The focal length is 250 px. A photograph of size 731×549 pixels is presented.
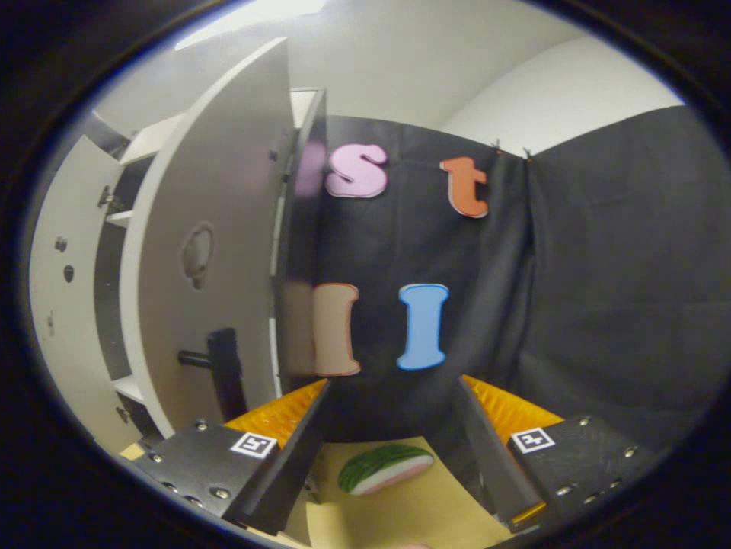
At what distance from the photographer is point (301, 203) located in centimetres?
38.6

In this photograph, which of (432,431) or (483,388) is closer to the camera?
(483,388)

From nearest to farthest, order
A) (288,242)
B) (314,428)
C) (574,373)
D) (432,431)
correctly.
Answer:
1. (314,428)
2. (288,242)
3. (574,373)
4. (432,431)

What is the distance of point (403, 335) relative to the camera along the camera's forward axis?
713 millimetres

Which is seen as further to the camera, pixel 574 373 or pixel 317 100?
pixel 574 373

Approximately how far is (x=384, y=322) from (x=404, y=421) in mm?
429

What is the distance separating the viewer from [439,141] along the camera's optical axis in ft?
2.536

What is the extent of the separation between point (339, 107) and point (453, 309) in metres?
2.029

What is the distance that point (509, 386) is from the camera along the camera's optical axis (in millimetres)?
749

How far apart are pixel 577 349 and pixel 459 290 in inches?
18.52

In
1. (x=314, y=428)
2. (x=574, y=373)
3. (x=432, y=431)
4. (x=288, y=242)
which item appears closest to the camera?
(x=314, y=428)

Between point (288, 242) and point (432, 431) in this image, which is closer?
point (288, 242)

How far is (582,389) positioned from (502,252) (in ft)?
2.022

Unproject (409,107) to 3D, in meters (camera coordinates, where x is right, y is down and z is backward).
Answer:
(0.326, -1.650, -1.642)

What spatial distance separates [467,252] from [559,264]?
0.351m

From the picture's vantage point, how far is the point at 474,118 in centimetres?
134.3

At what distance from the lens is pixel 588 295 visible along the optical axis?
0.523 meters

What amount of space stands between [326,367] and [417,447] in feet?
1.443

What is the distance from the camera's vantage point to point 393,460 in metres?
0.504

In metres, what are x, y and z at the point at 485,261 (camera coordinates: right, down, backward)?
(0.409, -0.054, -0.763)

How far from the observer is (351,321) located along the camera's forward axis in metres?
0.690

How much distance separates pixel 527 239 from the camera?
2.569 feet

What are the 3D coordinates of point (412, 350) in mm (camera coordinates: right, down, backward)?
(143, 269, -718)
